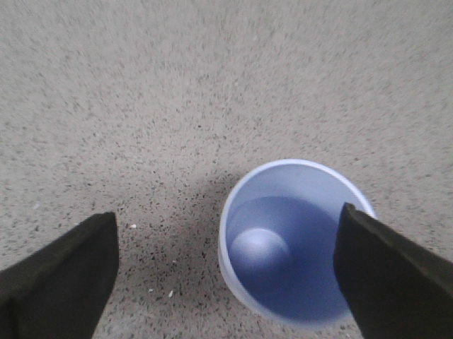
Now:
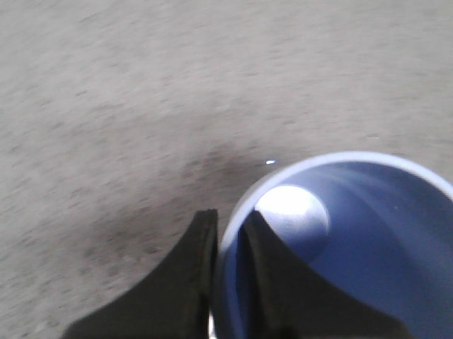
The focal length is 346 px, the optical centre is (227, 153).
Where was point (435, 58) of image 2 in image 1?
out of view
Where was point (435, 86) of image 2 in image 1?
out of view
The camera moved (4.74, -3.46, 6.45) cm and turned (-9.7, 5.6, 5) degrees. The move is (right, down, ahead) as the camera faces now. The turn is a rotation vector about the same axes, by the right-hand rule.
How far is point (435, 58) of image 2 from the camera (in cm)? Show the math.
Same point in image 1: out of view, so can't triangulate
Depth ≈ 28.7 cm
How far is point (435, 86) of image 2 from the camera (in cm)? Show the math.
Same point in image 1: out of view, so can't triangulate
Depth ≈ 27.9 cm
